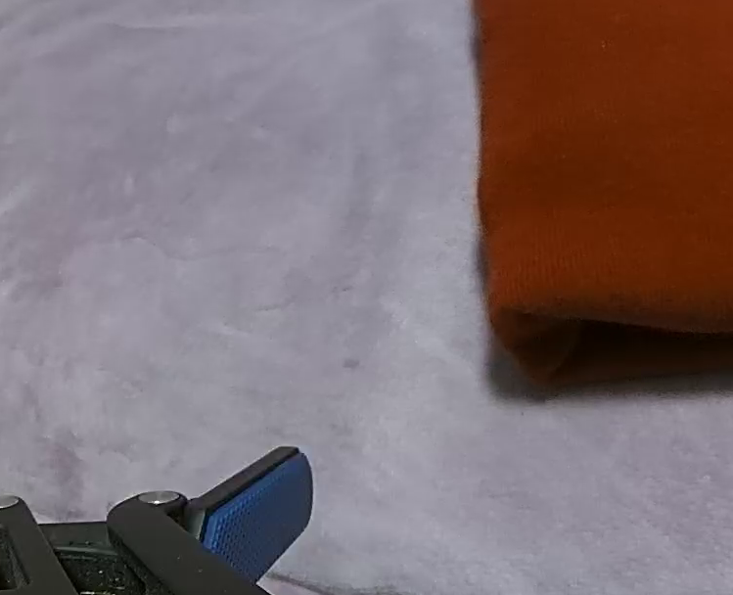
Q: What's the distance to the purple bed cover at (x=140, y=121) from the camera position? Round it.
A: Approx. 36 centimetres
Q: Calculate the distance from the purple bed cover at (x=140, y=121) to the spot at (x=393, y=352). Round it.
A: Approx. 19 centimetres
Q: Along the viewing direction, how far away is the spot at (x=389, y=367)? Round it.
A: Approx. 25 centimetres
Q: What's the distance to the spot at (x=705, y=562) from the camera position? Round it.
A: Approx. 19 centimetres
